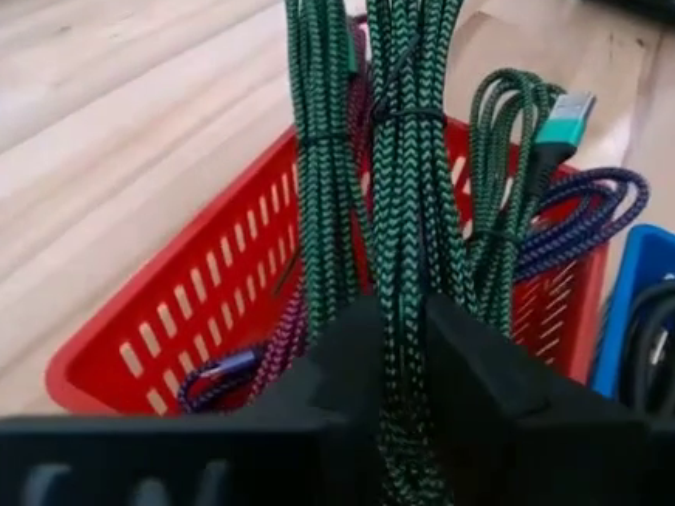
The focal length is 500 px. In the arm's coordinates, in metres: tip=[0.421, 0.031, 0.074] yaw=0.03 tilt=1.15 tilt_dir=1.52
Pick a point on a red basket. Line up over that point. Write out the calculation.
Red basket: pixel (202, 321)
Spot straight below the gripper: (404, 319)
Offset right in the image ≈ -0.050 m
Offset up in the image ≈ 0.026 m
Image right, in the arm's axes = (cos(yaw), sin(yaw)) = (cos(0.03), sin(0.03)) = (1.000, 0.030)
Image up, in the arm's axes = (-sin(yaw), cos(yaw)) = (-0.030, 1.000)
Move = offset right · image right + offset up · image up = -0.050 · (1.000, 0.030) + 0.026 · (-0.030, 1.000) = (-0.051, 0.024) m
New position = tip + move = (0.421, 0.031) + (-0.051, 0.024) = (0.370, 0.055) m
Distance to move = √((-0.051)² + 0.024²) = 0.056 m
Lined up already (within 0.02 m)? 0.056 ≥ 0.02, so no
